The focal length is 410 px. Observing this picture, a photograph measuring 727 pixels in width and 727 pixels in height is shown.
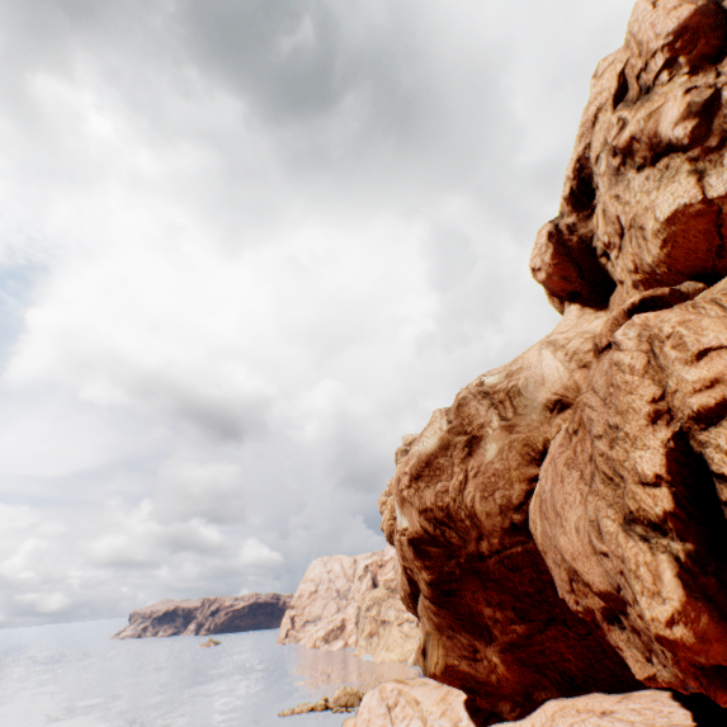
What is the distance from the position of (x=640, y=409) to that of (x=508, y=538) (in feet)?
36.7

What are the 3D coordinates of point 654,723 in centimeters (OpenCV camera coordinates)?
(920, 1141, 1228)

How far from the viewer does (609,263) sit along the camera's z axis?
1729 cm

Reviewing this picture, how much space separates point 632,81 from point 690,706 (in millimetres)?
20851

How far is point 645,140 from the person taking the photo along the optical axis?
12076 mm

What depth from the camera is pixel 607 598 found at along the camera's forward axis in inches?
427

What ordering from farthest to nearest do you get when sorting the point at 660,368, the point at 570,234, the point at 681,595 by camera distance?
the point at 570,234 → the point at 660,368 → the point at 681,595

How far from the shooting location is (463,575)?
1916 centimetres

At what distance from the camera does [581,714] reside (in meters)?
14.0

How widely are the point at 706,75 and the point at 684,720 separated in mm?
19134

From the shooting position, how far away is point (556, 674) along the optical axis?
17.9 metres

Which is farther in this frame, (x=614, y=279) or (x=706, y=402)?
(x=614, y=279)

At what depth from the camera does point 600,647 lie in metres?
17.1

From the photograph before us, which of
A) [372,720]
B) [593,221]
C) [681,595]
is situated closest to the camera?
[681,595]

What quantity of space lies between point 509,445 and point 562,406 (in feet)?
9.20

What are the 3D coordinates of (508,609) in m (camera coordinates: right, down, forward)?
(6.76, 11.50, 18.42)

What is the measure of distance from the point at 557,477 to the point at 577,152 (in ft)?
48.2

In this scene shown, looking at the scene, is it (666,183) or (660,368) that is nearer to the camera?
(660,368)

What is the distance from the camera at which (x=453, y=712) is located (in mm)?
24183

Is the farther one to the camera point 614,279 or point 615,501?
point 614,279

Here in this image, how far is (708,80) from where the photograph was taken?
11.0 meters

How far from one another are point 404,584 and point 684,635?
66.0 ft

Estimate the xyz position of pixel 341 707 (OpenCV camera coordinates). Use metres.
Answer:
(-3.21, 52.43, 60.23)
